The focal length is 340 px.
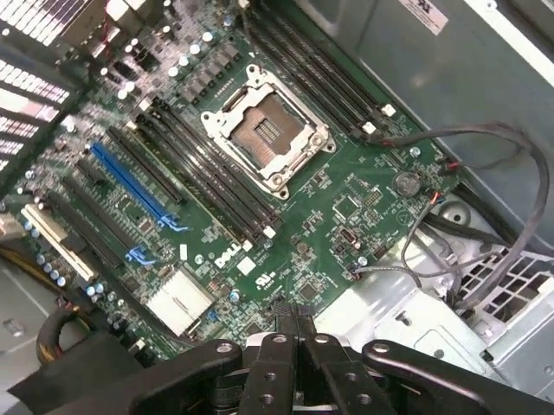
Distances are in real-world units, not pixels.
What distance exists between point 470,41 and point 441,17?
19 millimetres

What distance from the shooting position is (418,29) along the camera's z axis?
7.57 inches

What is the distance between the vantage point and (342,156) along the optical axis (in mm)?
290

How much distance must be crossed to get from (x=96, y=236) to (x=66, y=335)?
0.085 metres

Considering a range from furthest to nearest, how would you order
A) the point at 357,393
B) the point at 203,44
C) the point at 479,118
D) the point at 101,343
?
the point at 203,44
the point at 101,343
the point at 479,118
the point at 357,393

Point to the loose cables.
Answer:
(542, 169)

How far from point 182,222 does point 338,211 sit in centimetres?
13.8

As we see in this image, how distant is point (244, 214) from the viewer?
295 mm

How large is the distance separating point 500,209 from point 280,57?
22.6 cm

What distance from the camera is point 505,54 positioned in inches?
5.81

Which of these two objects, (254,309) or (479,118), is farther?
(254,309)

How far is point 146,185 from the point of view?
0.303m

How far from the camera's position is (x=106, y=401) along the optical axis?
0.246 feet

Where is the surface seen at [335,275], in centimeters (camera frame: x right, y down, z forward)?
(5.1, 5.5, 29.4)

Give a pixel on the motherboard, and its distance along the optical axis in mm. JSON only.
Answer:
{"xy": [260, 198], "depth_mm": 292}

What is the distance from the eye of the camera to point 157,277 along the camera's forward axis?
0.306 m

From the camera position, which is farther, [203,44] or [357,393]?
[203,44]

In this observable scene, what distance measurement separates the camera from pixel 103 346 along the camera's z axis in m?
0.270

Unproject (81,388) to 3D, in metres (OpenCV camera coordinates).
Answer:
(-0.131, 0.120, 0.227)
